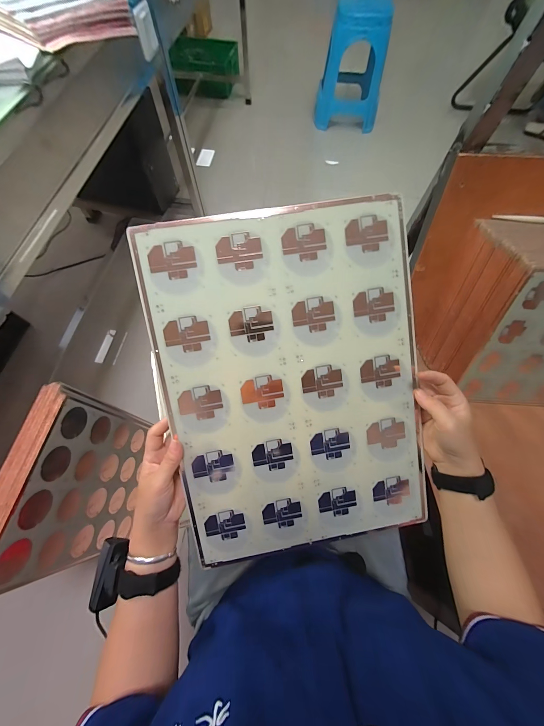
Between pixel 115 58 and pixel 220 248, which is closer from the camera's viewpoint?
pixel 220 248

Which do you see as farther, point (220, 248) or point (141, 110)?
point (141, 110)

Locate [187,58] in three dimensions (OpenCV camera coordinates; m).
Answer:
(-0.507, -1.825, 1.614)

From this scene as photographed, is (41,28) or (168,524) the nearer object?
(168,524)

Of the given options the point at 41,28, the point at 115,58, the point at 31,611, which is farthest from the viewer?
the point at 31,611

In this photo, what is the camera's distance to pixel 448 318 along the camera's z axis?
25.20 inches

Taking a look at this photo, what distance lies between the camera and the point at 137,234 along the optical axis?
31.2 cm

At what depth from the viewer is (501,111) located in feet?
1.419

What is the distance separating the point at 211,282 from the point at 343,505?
13.78 inches

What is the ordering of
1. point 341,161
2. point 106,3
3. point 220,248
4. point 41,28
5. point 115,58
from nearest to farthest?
point 220,248, point 41,28, point 106,3, point 115,58, point 341,161

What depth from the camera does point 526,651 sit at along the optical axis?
253 millimetres

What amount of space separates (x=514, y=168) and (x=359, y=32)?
1442 mm

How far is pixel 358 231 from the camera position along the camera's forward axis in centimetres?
33.3

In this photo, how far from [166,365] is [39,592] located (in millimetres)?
1586

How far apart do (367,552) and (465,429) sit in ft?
0.898

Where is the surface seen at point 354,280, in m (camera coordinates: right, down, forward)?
(0.104, -0.104, 0.340)

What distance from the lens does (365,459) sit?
14.61 inches

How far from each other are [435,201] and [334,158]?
6.420 feet

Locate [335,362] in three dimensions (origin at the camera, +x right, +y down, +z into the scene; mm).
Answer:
(83, 0, 352)

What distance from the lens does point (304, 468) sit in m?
0.368

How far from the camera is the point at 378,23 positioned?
1.247 metres

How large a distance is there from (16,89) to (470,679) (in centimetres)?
89.8

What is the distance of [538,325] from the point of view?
1.735 feet
